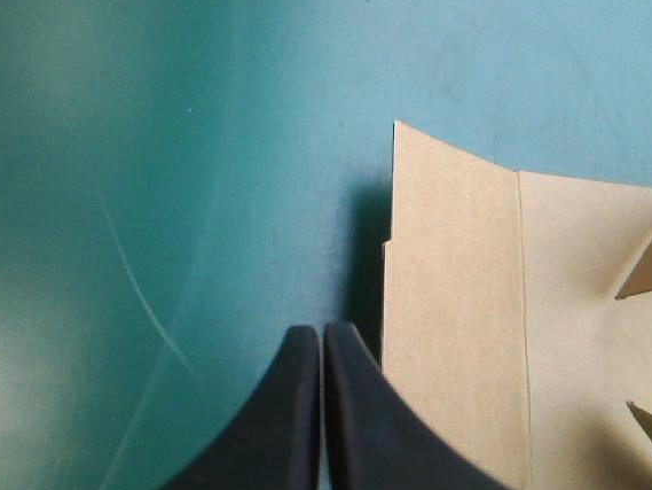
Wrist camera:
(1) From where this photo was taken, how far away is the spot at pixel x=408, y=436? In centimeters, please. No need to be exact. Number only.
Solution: 8
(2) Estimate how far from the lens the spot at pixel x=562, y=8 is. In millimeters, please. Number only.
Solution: 344
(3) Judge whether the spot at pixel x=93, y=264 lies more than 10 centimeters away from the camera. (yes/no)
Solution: Yes.
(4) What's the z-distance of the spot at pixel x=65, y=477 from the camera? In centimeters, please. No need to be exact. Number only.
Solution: 26
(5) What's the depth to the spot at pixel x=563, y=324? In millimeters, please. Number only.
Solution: 310
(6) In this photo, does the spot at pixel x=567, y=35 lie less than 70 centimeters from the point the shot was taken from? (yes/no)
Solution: Yes.
